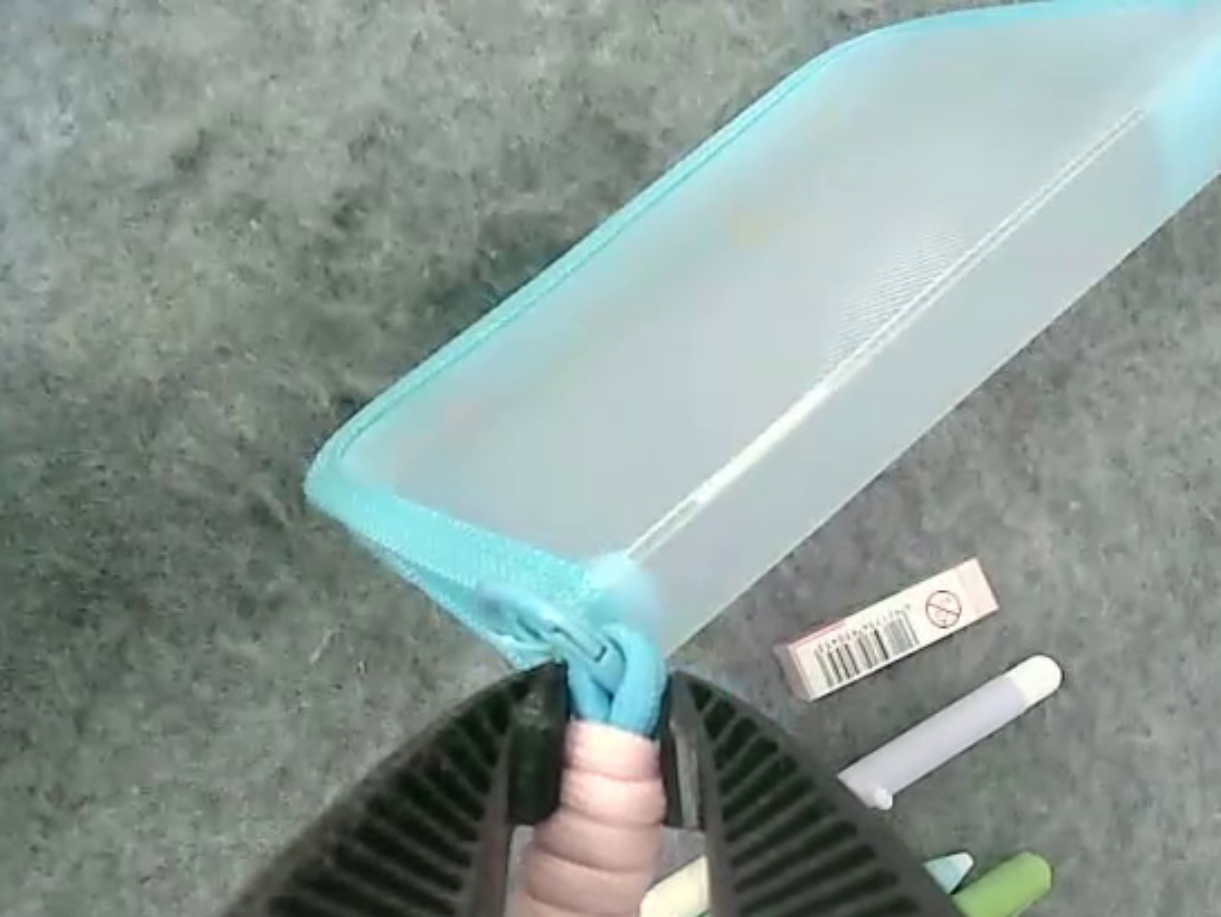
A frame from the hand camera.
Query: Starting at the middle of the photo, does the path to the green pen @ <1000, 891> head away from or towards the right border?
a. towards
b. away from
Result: a.
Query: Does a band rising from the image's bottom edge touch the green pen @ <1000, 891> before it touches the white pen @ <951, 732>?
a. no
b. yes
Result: b.
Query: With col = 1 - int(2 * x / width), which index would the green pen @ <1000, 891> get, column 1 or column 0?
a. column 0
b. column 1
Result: a.
